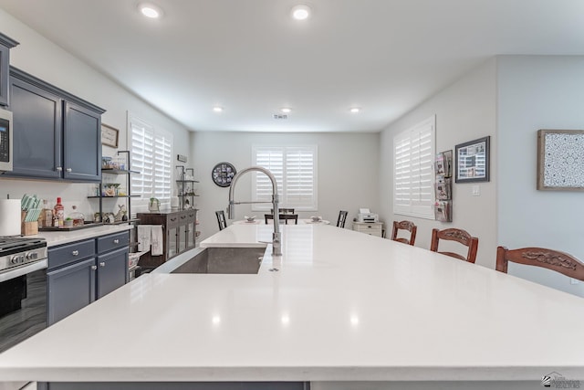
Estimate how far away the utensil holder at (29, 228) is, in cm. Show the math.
Opposite edges: (21, 228), (38, 228)
Actual size: about 12.9 cm
Size in the image = 38 - 21 = 17 px
Focal length: about 300 px
Depth = focal length * actual size / size in the image = 300 * 12.9 / 17 = 227.6 cm
